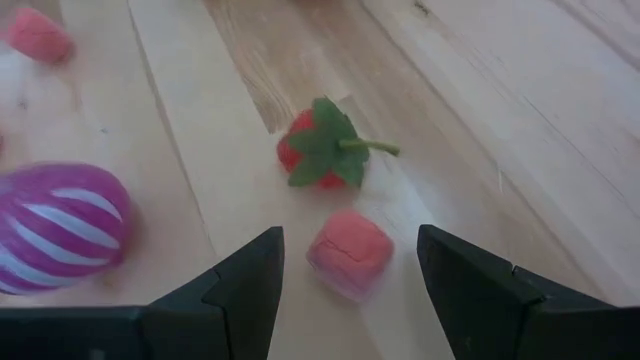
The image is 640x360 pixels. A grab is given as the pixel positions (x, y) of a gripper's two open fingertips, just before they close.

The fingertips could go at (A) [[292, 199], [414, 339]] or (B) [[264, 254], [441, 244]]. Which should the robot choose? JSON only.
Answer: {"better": "B", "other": "blocked"}

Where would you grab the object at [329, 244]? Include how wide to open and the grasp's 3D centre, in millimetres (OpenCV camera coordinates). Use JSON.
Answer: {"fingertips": [[331, 211], [386, 308]], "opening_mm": 42, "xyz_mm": [13, 28, 123]}

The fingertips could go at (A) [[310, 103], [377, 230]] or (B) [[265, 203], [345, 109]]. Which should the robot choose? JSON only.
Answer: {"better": "B", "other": "blocked"}

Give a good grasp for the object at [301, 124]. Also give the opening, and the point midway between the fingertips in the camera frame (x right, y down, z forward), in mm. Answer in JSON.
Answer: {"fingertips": [[263, 183], [403, 135]], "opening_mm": 62, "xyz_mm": [5, -10, 137]}

